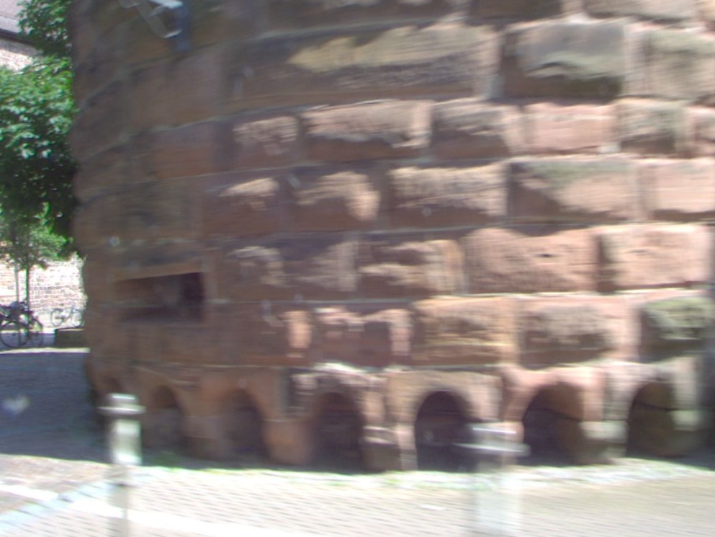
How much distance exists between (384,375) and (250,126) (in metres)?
1.84

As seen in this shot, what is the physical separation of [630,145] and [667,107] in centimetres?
41

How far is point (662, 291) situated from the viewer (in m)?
4.73

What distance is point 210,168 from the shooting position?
198 inches

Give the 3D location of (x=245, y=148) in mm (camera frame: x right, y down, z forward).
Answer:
(-753, -769, 4813)

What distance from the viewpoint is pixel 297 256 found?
185 inches

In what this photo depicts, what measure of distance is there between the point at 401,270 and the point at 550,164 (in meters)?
1.15

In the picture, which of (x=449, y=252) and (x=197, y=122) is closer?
(x=449, y=252)

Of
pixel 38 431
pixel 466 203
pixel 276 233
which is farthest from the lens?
pixel 38 431

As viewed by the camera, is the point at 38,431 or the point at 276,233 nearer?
the point at 276,233

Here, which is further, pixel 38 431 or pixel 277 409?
pixel 38 431

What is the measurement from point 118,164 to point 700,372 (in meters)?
4.59

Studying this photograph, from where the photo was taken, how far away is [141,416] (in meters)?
5.52

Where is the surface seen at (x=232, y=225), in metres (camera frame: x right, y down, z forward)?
(-0.86, -0.28, 4.92)

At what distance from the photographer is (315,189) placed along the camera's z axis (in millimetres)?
4657

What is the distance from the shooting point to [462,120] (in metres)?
4.46

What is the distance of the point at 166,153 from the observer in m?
5.17

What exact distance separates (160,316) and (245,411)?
102cm

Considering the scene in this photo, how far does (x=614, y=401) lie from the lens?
15.0 ft

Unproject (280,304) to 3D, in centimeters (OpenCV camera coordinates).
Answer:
(-52, 24, 477)

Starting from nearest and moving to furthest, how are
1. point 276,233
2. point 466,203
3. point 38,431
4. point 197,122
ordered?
point 466,203
point 276,233
point 197,122
point 38,431

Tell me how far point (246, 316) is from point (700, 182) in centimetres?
322

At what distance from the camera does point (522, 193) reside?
14.8 ft
